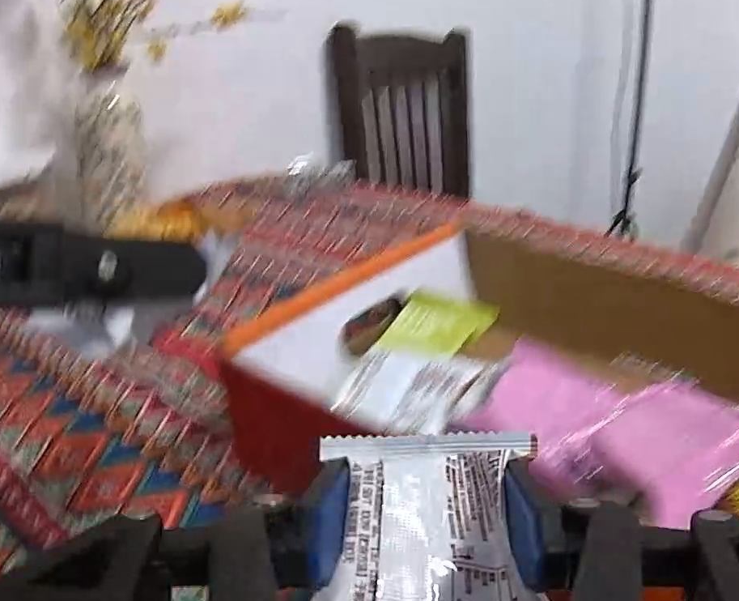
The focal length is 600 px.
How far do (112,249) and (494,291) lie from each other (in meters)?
0.332

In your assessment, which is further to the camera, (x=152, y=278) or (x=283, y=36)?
(x=283, y=36)

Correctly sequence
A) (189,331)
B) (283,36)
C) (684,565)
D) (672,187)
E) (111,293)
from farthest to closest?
(672,187), (283,36), (189,331), (111,293), (684,565)

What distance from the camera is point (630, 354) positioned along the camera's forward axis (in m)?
0.380

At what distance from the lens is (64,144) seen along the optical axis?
611 mm

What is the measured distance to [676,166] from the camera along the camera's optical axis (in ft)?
5.287

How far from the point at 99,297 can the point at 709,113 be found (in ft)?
6.078

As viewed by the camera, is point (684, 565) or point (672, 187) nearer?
point (684, 565)

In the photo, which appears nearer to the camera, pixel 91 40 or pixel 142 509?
pixel 142 509

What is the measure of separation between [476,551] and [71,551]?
76mm

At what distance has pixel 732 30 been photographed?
1.429 metres

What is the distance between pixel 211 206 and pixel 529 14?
1111mm

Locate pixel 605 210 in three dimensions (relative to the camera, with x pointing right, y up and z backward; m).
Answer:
(0.755, 0.298, -1.825)

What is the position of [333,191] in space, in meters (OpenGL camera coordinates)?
(-0.048, 0.144, -0.788)

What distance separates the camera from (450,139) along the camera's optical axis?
1192mm

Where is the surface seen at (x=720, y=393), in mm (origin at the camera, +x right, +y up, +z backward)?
(230, -59, -345)

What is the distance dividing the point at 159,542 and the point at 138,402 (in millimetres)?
292

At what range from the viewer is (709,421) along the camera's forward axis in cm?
22.4

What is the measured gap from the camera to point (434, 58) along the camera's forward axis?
1.110m

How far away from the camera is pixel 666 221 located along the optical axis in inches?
66.14

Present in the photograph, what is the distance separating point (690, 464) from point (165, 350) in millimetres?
341

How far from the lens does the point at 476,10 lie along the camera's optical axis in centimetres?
121.1

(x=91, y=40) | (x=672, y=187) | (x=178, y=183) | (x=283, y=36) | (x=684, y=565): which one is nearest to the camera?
(x=684, y=565)
